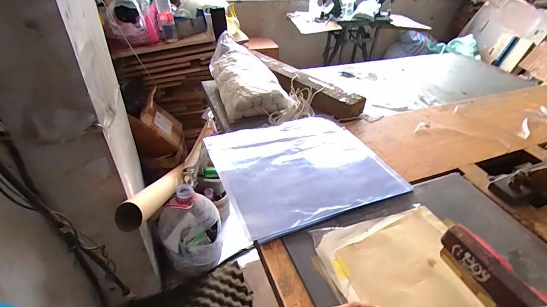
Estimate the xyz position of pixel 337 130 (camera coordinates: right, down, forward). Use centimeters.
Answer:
(14.9, -5.4, 68.5)

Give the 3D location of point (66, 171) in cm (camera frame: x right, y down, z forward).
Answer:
(-55.6, 4.9, 79.0)

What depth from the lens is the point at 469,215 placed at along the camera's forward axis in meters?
0.51

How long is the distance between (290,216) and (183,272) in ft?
3.31

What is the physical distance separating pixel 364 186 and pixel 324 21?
2.27 m

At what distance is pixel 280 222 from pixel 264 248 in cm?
4.9

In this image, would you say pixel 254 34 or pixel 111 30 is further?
pixel 254 34

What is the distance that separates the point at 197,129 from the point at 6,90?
1.21m

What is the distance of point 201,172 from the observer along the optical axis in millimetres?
1450

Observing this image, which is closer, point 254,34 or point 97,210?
point 97,210

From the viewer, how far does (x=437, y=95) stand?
94.5cm

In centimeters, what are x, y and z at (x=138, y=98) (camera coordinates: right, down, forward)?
(-61.7, -25.3, 134.4)

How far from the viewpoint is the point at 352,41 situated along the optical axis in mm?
2654

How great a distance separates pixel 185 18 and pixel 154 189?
101.1cm

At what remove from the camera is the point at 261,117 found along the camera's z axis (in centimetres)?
73.8

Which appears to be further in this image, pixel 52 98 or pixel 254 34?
pixel 254 34

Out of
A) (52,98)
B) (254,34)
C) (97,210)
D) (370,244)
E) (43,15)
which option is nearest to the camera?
(370,244)

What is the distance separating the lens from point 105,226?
921mm

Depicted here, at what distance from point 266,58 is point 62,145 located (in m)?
0.64

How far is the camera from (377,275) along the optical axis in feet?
1.33

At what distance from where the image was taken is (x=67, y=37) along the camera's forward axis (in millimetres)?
595

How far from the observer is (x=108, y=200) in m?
0.86

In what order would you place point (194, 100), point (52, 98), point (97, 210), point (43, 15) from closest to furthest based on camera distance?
point (43, 15) → point (52, 98) → point (97, 210) → point (194, 100)
